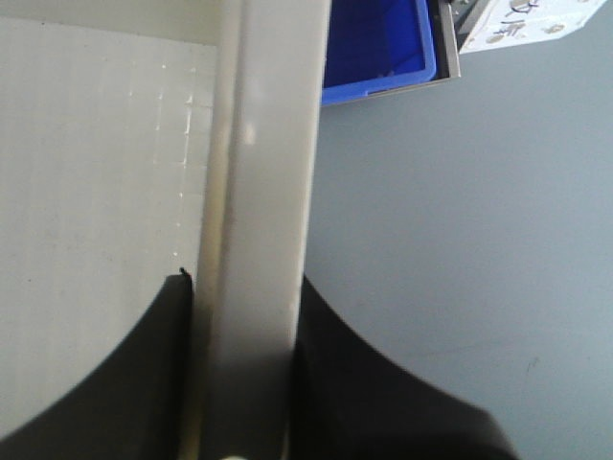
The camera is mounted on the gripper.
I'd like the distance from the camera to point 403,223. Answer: 1.022 metres.
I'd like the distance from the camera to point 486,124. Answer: 1.009 metres.
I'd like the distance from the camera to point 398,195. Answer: 1.007 metres.
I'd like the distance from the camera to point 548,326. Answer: 1.111 metres.
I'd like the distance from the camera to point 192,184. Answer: 0.305 metres.
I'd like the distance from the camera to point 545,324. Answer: 1.104 metres.
